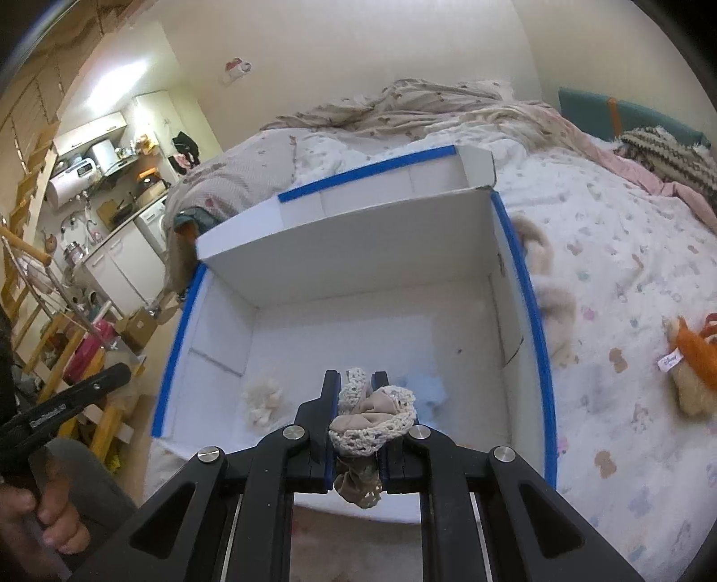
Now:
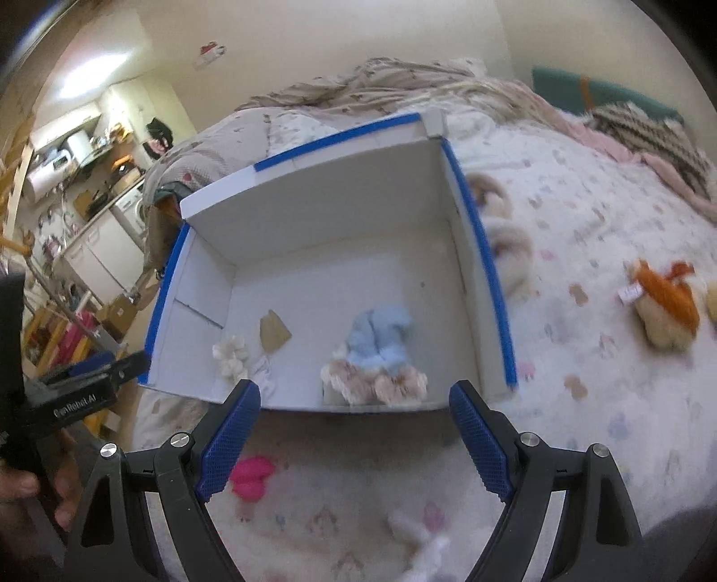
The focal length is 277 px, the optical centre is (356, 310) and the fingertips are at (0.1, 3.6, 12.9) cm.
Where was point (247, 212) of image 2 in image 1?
[271, 258]
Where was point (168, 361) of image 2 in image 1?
[182, 411]
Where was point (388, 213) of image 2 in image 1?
[426, 267]
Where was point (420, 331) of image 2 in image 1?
[454, 405]
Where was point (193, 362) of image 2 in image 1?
[210, 413]
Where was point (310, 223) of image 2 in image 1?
[340, 273]
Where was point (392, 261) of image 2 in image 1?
[427, 321]
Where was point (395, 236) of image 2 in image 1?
[430, 291]
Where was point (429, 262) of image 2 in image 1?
[466, 324]
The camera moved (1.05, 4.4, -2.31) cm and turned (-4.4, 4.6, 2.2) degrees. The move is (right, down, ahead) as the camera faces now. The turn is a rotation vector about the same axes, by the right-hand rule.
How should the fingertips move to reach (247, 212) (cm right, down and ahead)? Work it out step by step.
Same point in image 1: (271, 258)
Lens distortion: too large to triangulate
Depth by eye ≈ 30.2 cm
Right of the camera ≈ -13.3 cm
Down from the camera ≈ -12.0 cm
Offset = (right, down, depth) - fingertips = (-13.3, -12.0, 30.2) - (0.1, 3.6, 12.9) = (-13.4, -15.6, 17.3) cm
Would the fingertips close on that exact spot? no
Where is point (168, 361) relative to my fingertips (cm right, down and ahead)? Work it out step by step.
Same point in image 1: (182, 411)
Lens distortion: too large to triangulate
Depth by eye ≈ 25.8 cm
Right of the camera ≈ -21.4 cm
Down from the camera ≈ 5.7 cm
Offset = (right, down, depth) - fingertips = (-21.4, 5.7, 25.8) - (0.1, 3.6, 12.9) = (-21.5, 2.1, 12.9) cm
Would the fingertips close on that exact spot? no
